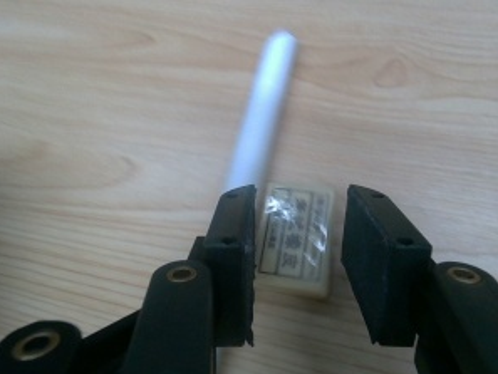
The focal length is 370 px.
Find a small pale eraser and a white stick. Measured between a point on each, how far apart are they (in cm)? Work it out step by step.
Small pale eraser: pixel (295, 218), depth ≈ 11.0 cm
White stick: pixel (270, 83), depth ≈ 14.0 cm
Gap in the image plane ≈ 5.1 cm
Depth gap = 14.0 - 11.0 = 3.0 cm
Straight-line distance = √(gap in the image plane² + depth gap²) = √(5.1² + 3.0²) = 5.9 cm
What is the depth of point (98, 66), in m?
0.16
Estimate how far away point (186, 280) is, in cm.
6.9
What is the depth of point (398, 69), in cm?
14.2
